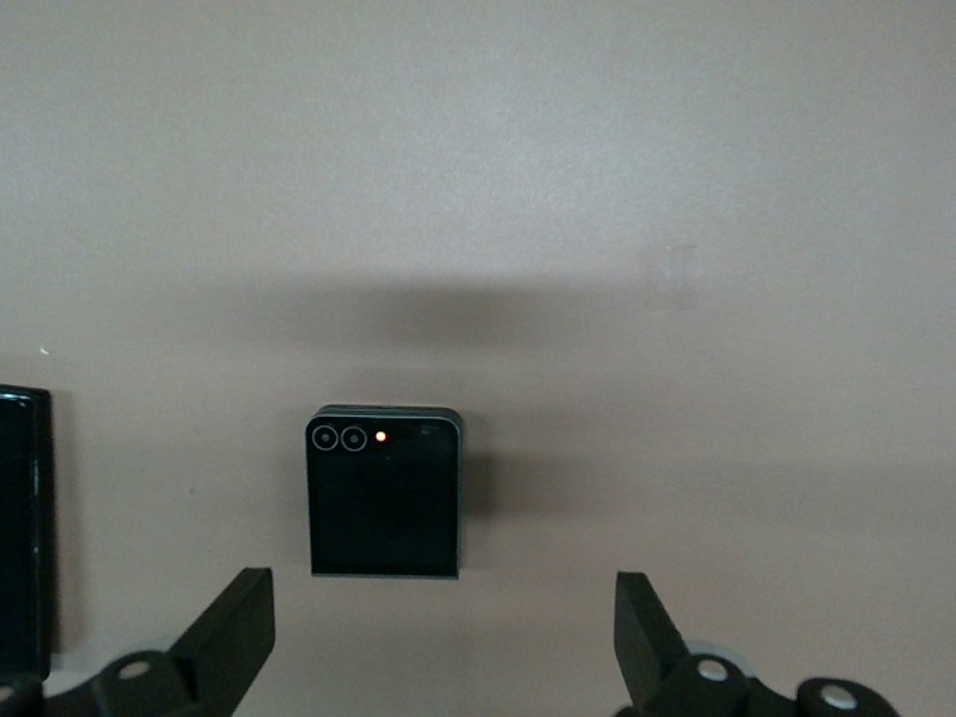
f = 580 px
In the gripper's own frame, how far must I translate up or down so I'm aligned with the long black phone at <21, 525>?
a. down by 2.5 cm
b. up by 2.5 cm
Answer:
a. down by 2.5 cm
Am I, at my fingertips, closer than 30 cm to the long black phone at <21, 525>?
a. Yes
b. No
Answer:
a. Yes
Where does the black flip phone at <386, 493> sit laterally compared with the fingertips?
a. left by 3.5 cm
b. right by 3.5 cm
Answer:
a. left by 3.5 cm
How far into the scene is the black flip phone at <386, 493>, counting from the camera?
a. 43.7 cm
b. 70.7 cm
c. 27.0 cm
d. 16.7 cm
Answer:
c. 27.0 cm
